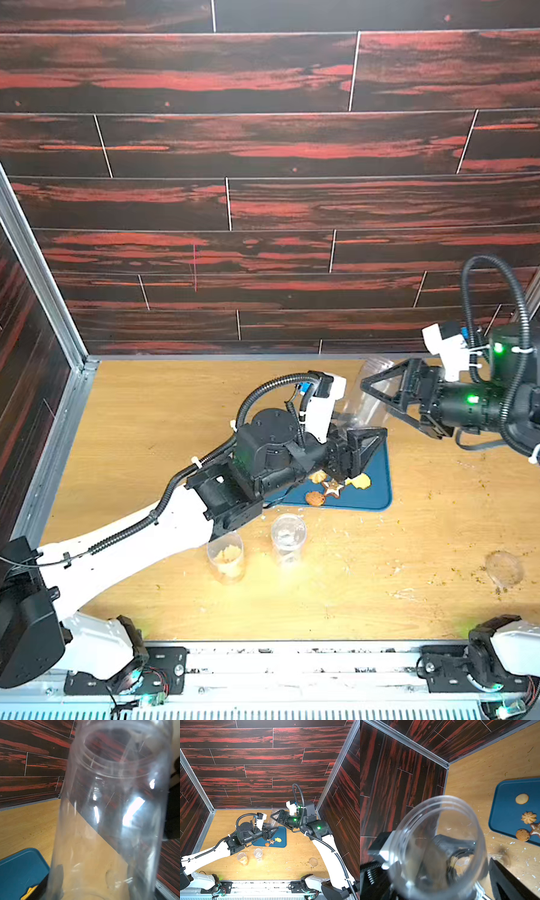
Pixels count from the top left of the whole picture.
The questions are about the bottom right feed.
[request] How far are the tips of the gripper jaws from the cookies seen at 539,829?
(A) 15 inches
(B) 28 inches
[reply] (A)
